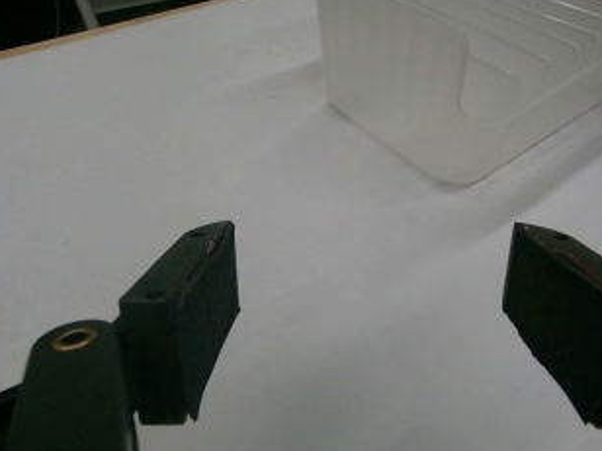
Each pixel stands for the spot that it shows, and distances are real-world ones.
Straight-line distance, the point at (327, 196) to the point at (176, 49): 21.6 centimetres.
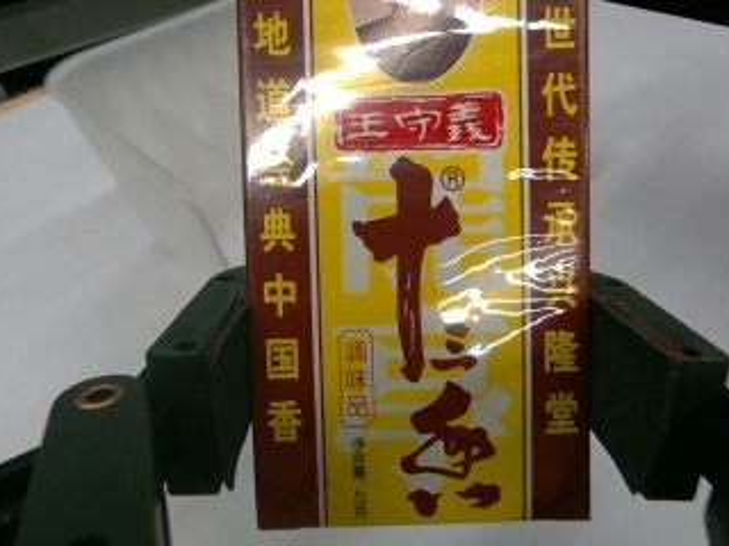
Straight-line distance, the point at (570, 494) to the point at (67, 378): 21.4 centimetres.
